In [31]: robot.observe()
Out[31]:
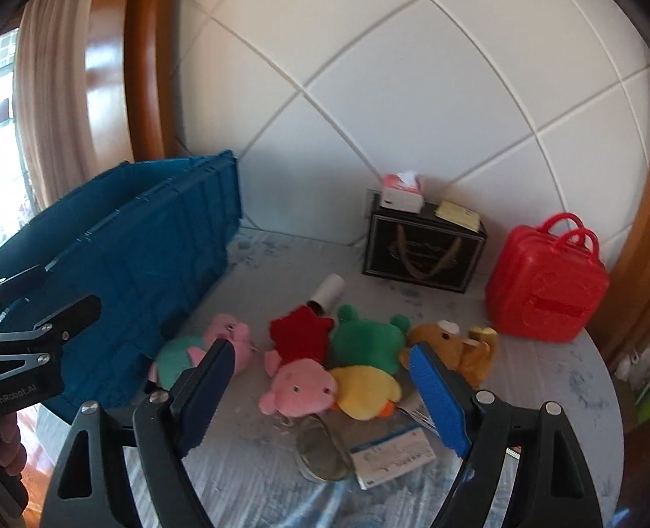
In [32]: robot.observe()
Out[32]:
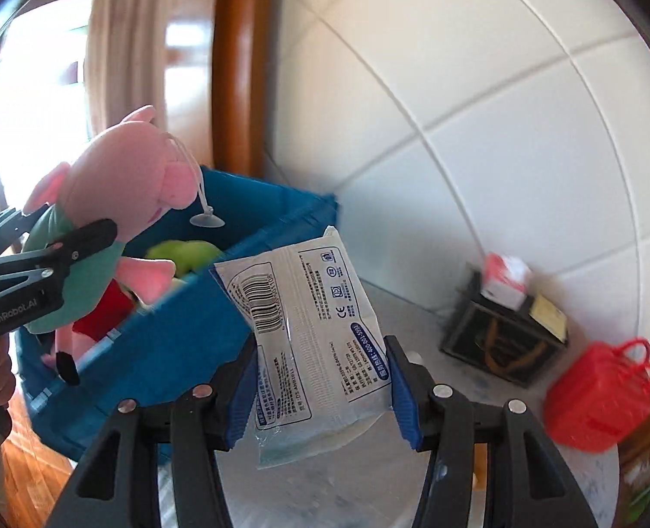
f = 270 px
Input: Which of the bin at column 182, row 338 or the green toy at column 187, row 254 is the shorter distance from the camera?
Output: The bin.
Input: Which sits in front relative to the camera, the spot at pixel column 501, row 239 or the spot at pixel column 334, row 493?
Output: The spot at pixel column 334, row 493.
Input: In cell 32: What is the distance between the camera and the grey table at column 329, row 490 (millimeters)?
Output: 310 millimetres.
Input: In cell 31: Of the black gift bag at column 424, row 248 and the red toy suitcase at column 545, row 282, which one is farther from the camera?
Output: The black gift bag.
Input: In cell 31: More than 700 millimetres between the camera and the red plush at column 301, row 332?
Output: No.
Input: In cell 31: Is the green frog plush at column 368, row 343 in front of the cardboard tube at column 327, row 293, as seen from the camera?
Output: Yes.
